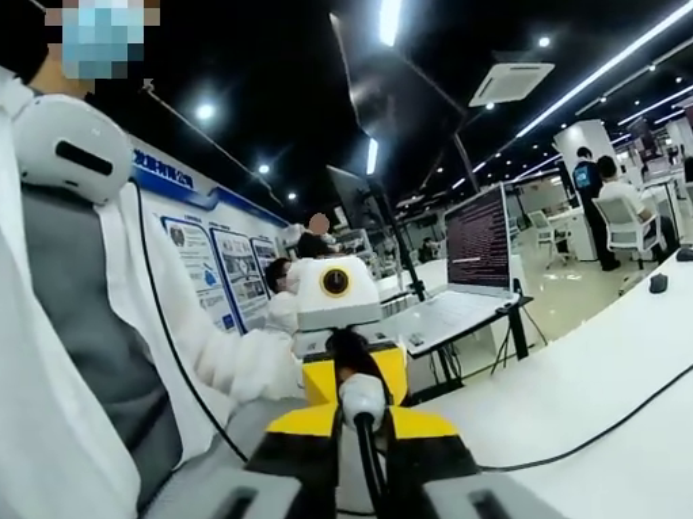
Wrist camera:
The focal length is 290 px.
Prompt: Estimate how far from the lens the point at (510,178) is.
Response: 5.11m.

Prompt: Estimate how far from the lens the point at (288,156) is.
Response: 3.87m.

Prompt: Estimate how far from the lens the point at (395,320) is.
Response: 0.77m.

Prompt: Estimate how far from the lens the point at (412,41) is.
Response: 2.05m.

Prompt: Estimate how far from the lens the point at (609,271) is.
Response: 2.34m.

